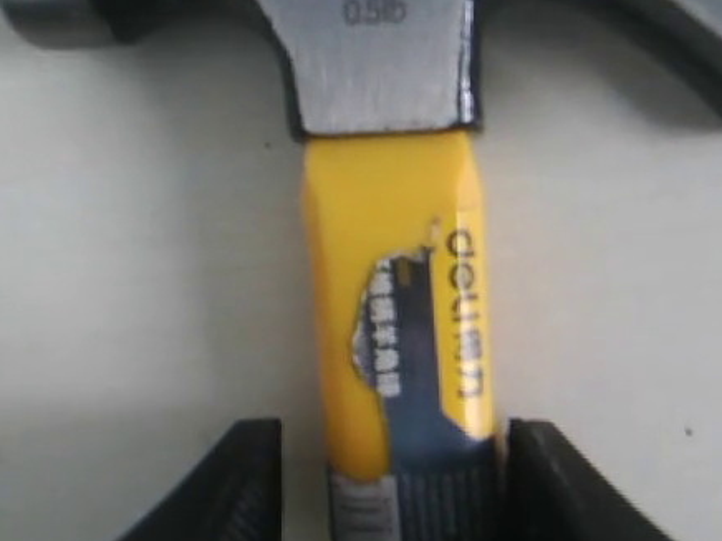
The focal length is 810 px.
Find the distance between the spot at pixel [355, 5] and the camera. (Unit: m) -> Close to 0.102 metres.
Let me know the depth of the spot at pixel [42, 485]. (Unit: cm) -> About 13.3 centimetres from the camera.
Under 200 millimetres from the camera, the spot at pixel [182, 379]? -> yes
